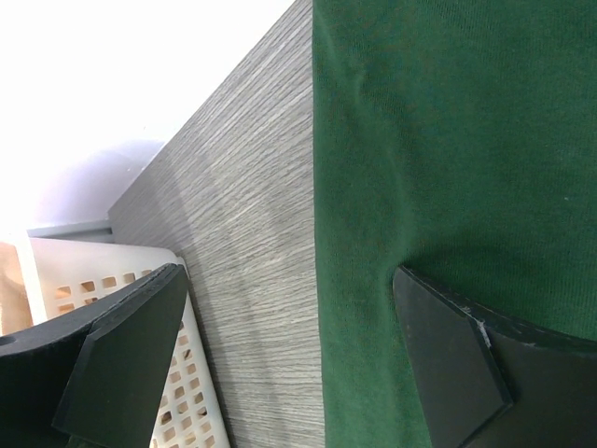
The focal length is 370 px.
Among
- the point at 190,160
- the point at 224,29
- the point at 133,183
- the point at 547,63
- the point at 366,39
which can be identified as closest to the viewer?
the point at 547,63

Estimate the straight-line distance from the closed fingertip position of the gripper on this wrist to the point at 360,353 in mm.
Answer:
52

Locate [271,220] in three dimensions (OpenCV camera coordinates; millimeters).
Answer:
(-16, -3, 211)

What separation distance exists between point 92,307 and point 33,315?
5.33 inches

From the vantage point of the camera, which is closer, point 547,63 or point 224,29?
point 547,63

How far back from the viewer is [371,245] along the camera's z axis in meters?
0.15

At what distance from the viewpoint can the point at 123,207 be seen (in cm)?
37.4

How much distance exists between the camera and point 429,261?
0.13 m

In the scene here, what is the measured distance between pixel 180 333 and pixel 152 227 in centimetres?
11.1

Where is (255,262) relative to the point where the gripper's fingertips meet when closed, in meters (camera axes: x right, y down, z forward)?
(-0.024, 0.005, 0.078)

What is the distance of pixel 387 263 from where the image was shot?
0.15 metres

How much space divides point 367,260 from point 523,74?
8.6 centimetres

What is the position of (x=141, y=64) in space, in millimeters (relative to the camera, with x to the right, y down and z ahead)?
(-85, -86, 195)

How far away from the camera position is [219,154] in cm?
23.8

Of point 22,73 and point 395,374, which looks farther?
point 22,73

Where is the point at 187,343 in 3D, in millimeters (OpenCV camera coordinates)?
(-82, 86, 267)

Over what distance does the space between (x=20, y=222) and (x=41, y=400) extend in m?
0.38

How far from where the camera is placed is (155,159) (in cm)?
30.6

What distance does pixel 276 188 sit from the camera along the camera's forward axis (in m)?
0.20

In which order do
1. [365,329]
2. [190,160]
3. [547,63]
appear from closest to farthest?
[547,63] < [365,329] < [190,160]

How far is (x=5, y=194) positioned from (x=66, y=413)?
303mm

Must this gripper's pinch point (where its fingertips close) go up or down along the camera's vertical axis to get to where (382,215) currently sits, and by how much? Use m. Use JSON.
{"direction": "up", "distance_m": 0.023}

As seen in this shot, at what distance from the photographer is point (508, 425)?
0.07 metres

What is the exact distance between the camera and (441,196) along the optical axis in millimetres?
126

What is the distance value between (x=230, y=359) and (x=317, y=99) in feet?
0.64

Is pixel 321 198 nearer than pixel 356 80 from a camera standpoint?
No

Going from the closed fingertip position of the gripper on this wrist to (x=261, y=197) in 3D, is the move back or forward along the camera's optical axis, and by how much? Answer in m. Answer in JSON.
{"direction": "forward", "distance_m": 0.064}
